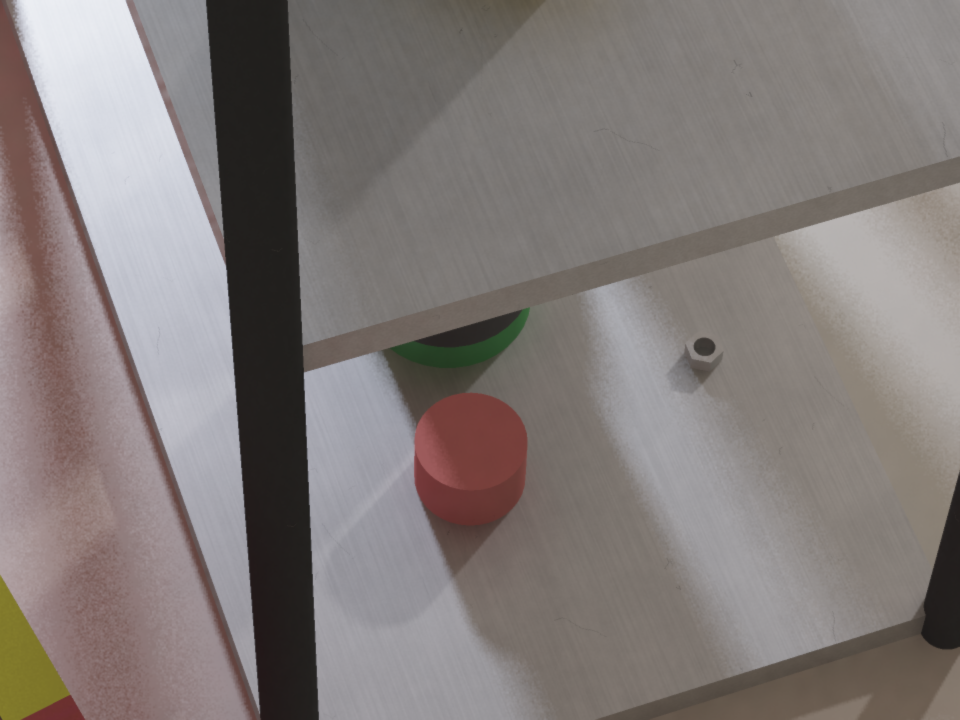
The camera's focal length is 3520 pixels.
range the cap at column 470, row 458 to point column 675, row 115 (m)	0.29
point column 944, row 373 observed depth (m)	1.36
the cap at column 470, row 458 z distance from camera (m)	1.29
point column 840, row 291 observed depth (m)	1.38
